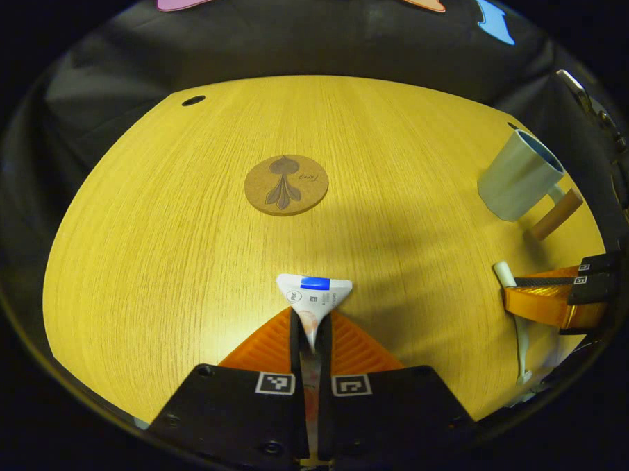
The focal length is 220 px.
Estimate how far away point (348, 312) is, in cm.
14.4
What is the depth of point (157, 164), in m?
0.242
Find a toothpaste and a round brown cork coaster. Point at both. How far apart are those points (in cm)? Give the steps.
Toothpaste: pixel (313, 293), depth ≈ 13.6 cm
Round brown cork coaster: pixel (285, 182), depth ≈ 21.6 cm
Offset in the image plane ≈ 10.3 cm
Depth offset = 21.6 - 13.6 = 8.0 cm
Straight-line distance = √(offset in the image plane² + depth offset²) = √(10.3² + 8.0²) = 13.0 cm
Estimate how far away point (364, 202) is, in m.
0.200
